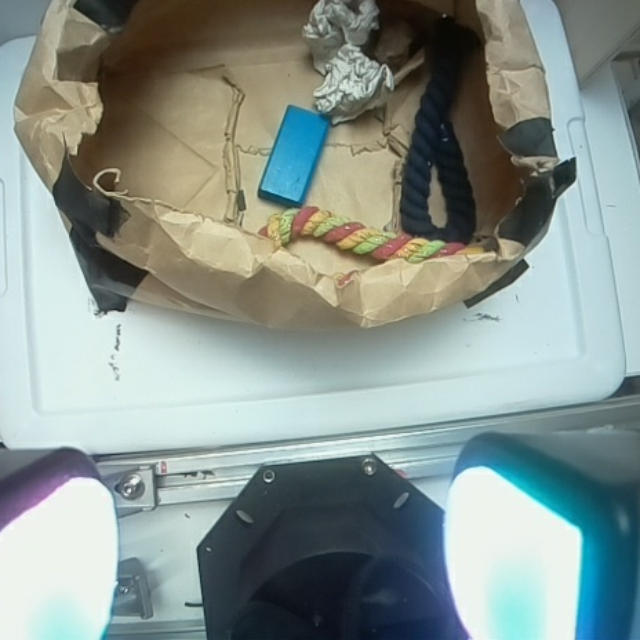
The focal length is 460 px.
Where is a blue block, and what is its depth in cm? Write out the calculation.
Location: (294, 155)
Endpoints: (277, 203), (310, 111)
Size in the image = √((310 − 277)² + (203 − 111)²) = 98 px
True size ≈ 6.4 cm
Depth = focal length × true size / size in the image = 460 × 6.4 / 98 = 30.0 cm
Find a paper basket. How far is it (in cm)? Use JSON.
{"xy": [55, 115], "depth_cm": 20.1}
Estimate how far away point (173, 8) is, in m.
0.275
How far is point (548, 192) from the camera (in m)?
0.178
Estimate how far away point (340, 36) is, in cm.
28.1
